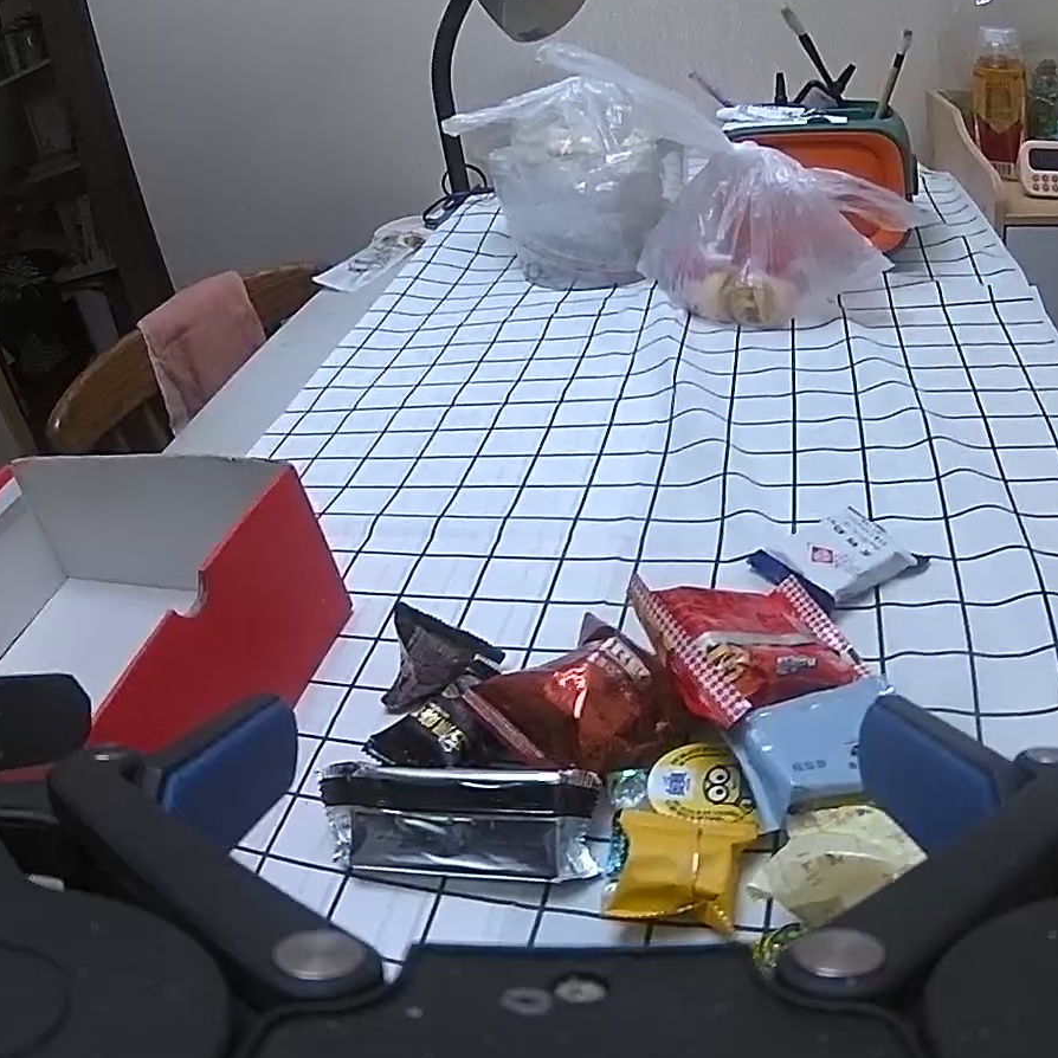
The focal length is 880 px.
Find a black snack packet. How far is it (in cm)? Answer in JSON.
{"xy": [439, 653], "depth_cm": 44.1}
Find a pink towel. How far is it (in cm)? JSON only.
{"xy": [202, 333], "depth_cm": 99.7}
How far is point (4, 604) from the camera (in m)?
0.53
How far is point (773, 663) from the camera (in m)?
0.37
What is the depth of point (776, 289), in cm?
71.1
